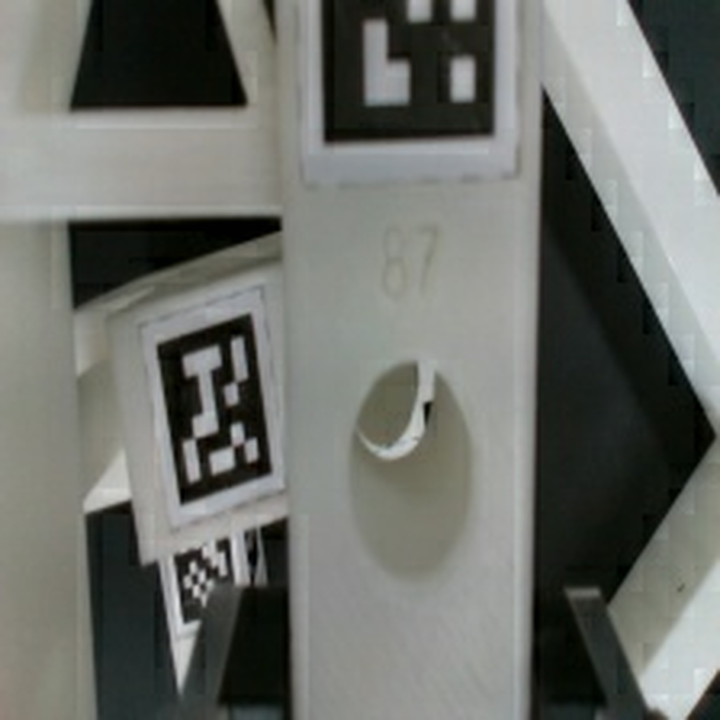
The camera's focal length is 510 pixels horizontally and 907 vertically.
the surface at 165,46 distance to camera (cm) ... 19.6
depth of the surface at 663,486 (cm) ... 21.9
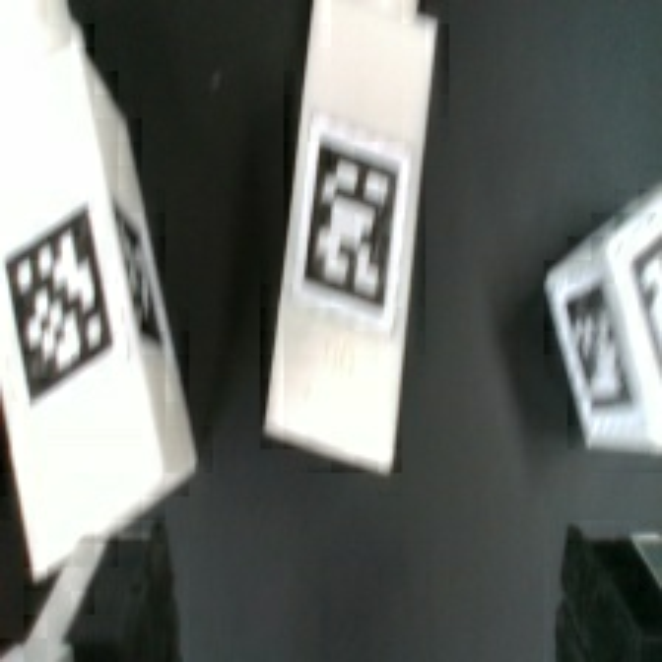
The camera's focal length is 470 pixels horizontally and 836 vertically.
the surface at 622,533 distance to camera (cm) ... 14.2
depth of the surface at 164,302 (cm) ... 13.8
